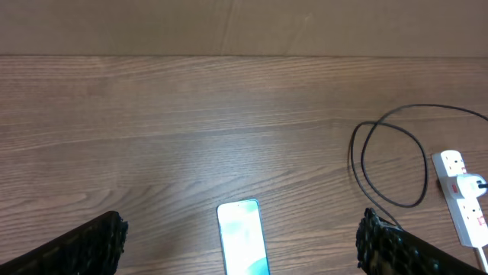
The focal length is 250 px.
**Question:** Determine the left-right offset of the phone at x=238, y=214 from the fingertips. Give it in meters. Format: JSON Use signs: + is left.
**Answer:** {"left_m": 0.012}

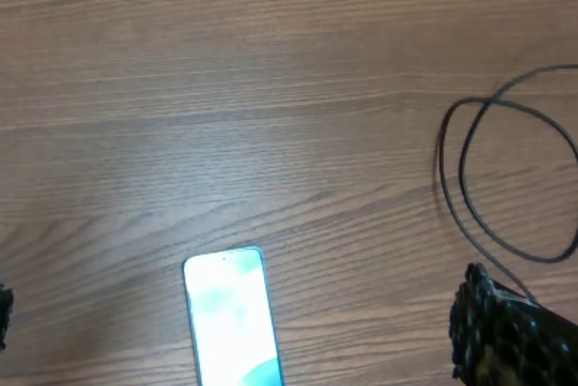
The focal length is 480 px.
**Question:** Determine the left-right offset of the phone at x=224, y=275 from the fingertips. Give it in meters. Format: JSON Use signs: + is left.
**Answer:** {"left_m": 0.012}

